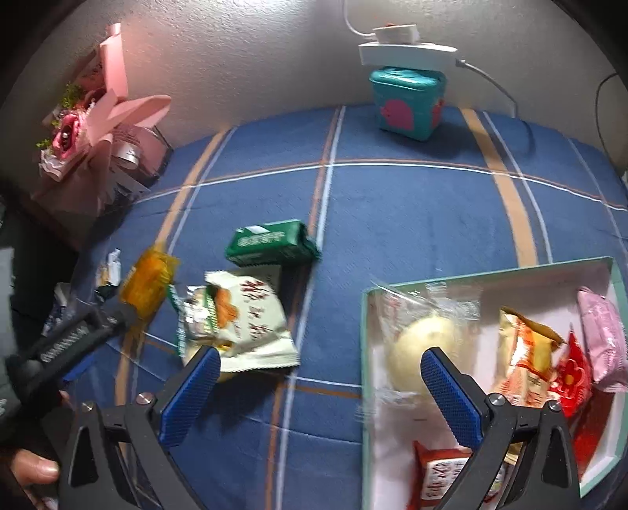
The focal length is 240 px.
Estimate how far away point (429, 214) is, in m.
0.20
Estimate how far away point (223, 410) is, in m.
0.18
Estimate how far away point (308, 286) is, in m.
0.20
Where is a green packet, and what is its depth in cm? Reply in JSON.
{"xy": [284, 243], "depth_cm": 17.9}
